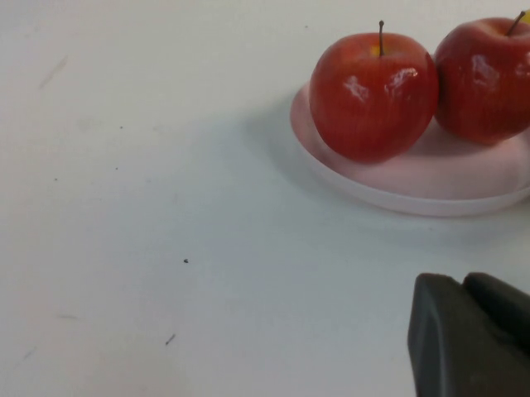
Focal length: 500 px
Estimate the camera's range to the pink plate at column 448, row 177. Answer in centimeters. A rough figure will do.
Roughly 33 cm.
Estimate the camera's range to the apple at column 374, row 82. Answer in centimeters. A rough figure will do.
Roughly 29 cm.
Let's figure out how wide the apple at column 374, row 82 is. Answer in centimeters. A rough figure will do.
Roughly 8 cm.
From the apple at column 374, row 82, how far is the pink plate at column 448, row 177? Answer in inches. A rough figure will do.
Roughly 3 in.
